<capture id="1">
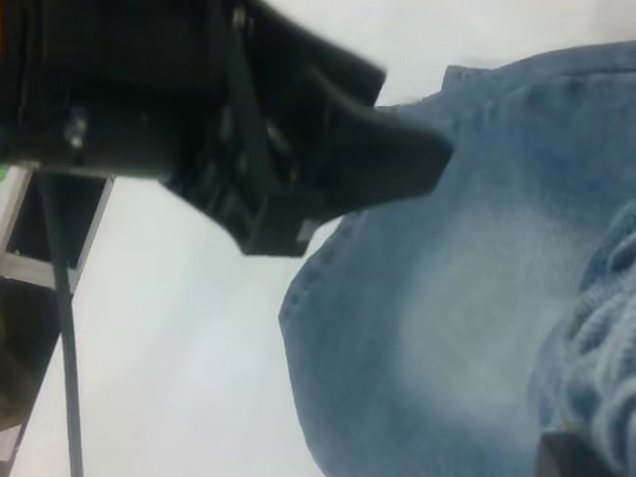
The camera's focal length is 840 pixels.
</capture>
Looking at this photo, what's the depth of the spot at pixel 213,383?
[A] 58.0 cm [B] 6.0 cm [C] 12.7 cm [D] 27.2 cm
A
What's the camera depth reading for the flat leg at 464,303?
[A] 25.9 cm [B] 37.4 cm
B
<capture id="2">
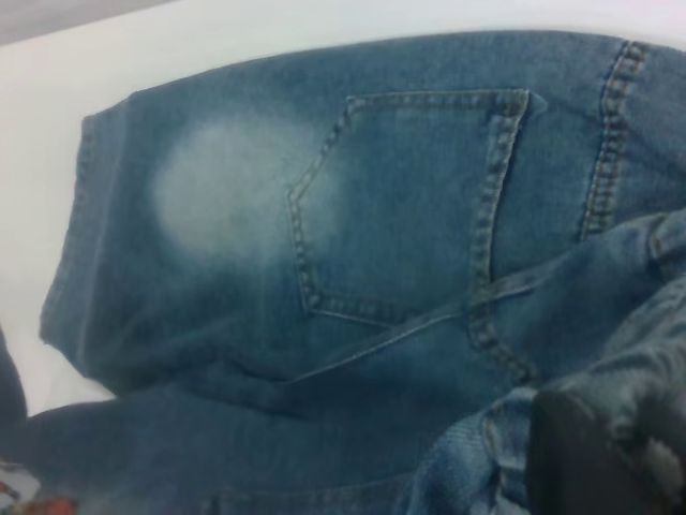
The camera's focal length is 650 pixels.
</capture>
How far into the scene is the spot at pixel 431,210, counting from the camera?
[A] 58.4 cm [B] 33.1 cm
B
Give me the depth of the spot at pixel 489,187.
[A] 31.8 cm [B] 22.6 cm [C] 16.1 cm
A
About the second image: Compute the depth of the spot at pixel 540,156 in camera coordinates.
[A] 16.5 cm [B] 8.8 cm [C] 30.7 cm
C
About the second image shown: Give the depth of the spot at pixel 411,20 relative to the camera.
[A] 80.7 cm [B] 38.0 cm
B
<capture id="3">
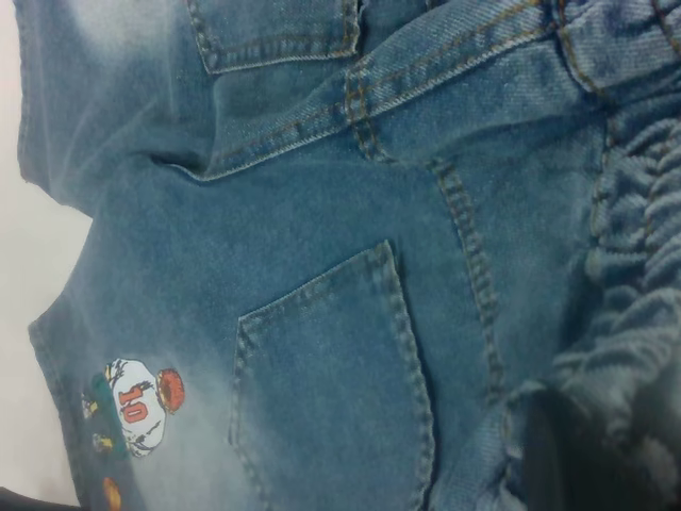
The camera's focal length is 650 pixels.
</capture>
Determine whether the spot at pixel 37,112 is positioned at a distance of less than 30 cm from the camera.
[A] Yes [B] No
B
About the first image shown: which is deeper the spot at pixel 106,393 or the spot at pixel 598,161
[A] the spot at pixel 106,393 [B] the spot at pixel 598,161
A
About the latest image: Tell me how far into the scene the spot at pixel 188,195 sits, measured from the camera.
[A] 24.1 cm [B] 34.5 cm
B
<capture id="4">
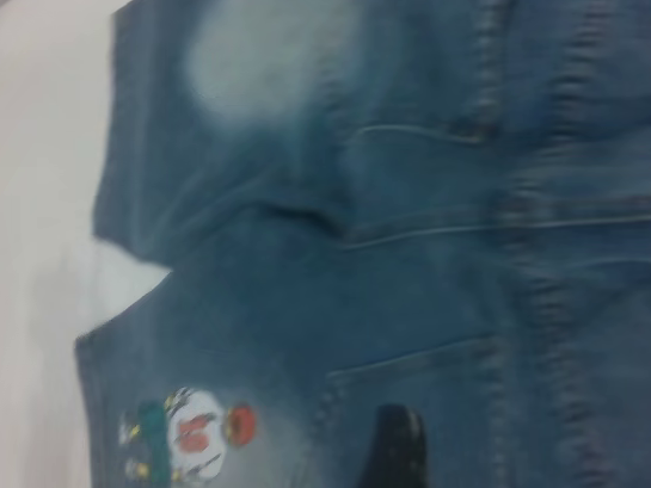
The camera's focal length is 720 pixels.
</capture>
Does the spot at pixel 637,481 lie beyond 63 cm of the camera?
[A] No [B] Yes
A
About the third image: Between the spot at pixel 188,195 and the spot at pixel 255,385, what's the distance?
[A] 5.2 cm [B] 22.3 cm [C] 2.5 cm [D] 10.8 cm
D
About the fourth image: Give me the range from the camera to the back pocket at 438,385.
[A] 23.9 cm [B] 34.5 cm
B
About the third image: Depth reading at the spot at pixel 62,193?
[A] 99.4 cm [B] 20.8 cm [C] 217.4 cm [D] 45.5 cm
D
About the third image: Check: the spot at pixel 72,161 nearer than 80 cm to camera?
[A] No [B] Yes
B
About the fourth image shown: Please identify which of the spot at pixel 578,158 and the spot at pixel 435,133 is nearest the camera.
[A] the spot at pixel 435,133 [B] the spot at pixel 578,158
B
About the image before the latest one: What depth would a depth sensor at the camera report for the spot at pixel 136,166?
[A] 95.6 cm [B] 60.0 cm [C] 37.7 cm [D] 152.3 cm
C
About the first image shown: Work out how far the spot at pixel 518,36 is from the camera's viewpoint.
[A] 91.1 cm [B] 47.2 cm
B
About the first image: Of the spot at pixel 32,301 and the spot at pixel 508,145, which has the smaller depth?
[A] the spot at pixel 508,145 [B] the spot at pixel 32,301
A
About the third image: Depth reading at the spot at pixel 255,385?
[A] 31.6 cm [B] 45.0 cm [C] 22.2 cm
A
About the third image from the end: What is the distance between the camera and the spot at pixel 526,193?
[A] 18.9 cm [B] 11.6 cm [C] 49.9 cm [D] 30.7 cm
D
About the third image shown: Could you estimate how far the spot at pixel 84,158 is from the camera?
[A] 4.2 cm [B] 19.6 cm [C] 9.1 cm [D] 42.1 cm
D
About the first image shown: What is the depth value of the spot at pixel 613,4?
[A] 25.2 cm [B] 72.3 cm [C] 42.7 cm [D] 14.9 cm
C
